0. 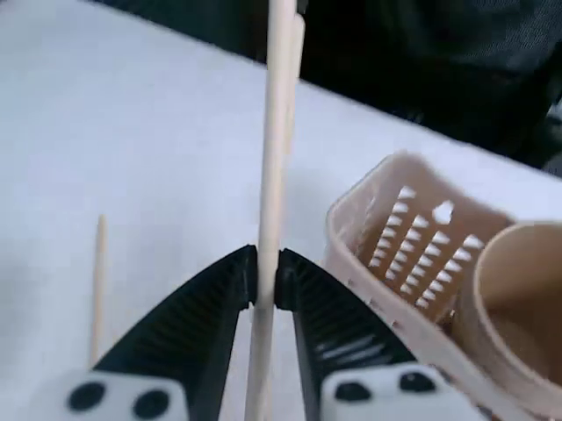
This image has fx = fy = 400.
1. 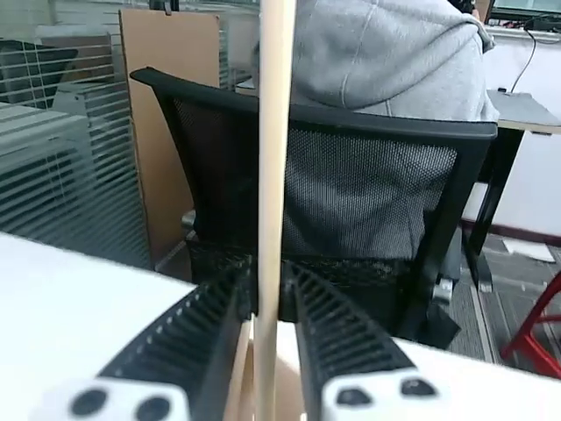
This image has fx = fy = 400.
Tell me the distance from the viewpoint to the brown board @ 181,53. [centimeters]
roughly 95.8 cm

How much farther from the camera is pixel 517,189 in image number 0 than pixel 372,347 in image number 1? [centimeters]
32.4 cm

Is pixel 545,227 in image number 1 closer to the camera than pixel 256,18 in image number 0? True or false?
false

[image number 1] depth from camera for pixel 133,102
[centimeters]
roughly 83.0 cm

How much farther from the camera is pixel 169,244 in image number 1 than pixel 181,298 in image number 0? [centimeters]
92.6 cm

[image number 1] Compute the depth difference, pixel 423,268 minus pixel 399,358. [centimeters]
roughly 48.9 cm

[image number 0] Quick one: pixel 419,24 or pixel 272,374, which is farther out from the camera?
pixel 419,24

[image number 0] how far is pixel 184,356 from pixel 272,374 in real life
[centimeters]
roughly 25.1 cm

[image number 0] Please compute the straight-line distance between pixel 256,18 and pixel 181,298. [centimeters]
roughly 95.5 cm

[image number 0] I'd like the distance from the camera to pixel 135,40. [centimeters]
roughly 57.9 cm

